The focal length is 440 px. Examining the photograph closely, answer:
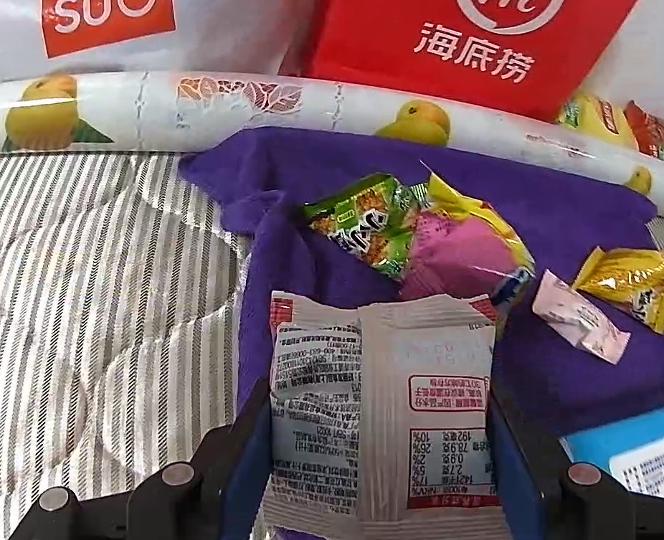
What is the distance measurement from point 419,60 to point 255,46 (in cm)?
12.2

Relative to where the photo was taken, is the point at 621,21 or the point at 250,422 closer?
the point at 250,422

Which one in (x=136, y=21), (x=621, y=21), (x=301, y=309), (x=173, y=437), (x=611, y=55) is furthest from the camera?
(x=611, y=55)

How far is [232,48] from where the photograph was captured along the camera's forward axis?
0.26 m

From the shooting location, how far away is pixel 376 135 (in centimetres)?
27.9

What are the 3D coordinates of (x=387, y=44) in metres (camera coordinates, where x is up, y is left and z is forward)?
(0.164, -0.037, 0.288)

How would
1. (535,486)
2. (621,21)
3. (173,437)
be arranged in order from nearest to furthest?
(535,486), (173,437), (621,21)

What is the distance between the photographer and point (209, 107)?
0.809ft

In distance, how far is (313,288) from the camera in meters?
0.23

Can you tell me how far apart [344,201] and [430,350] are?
0.14 m

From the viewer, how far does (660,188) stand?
360mm

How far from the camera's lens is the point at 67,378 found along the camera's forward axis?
0.604 ft

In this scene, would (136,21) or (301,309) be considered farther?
(136,21)

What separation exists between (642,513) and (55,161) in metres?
0.34

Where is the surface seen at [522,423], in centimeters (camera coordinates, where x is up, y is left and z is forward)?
(-3.3, -4.0, 8.4)

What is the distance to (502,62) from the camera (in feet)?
0.98

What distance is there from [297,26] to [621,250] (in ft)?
1.02

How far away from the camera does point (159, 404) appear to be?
189 mm

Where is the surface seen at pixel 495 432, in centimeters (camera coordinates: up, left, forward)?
(-3.7, -3.6, 8.9)

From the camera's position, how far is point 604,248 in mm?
324

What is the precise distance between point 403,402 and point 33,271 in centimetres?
21.9

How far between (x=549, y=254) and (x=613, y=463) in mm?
185

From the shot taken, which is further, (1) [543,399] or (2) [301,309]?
(1) [543,399]
